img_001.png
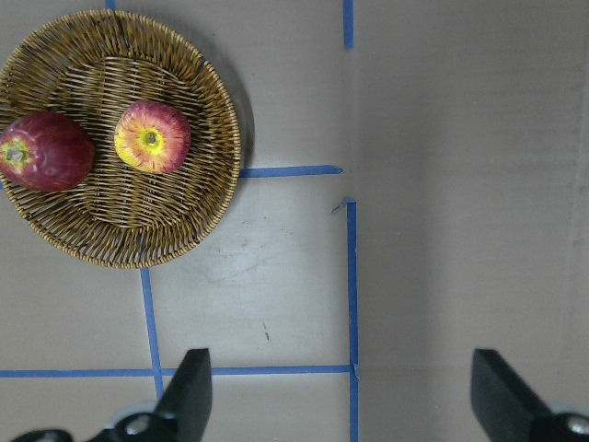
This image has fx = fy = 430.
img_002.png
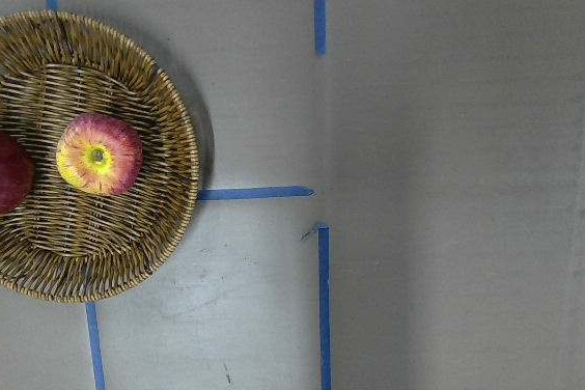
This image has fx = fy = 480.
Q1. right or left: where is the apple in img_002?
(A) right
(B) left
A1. B

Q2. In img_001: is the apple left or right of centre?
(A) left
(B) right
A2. A

